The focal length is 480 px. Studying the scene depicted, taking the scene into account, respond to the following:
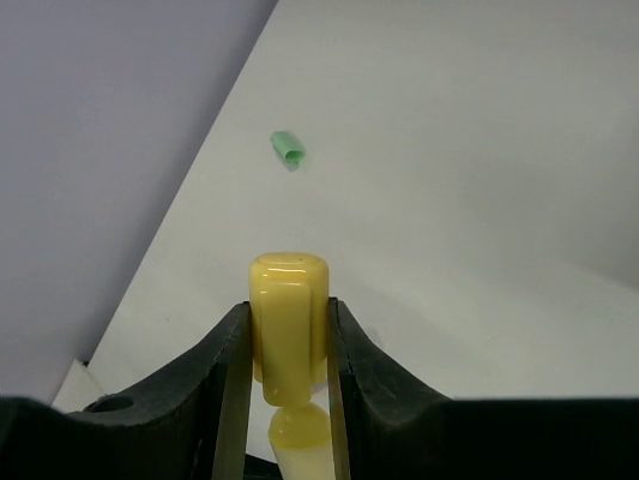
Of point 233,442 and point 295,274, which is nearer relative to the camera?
point 233,442

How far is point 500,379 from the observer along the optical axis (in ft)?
1.062

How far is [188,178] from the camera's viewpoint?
605 millimetres

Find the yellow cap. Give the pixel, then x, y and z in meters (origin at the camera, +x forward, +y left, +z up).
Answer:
(289, 315), at (0.138, 0.009, -0.022)

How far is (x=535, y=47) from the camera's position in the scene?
0.390 m

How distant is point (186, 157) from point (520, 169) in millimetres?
429

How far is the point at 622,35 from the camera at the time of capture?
35.4 cm

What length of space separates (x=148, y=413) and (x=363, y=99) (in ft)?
1.469

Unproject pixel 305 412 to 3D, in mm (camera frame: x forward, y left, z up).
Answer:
(158, 5, -58)

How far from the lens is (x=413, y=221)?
40.2cm

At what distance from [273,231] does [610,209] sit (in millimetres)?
296

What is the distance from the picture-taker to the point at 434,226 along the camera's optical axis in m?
0.390

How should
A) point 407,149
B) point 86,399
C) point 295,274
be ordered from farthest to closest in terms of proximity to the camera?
point 86,399 → point 407,149 → point 295,274

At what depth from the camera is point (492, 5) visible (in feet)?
1.398

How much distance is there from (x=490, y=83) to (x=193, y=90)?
36.9 centimetres

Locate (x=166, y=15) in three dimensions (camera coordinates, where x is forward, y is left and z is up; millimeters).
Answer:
(544, 177, 259)

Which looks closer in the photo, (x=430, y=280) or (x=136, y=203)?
(x=430, y=280)

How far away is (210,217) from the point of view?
1.824 ft
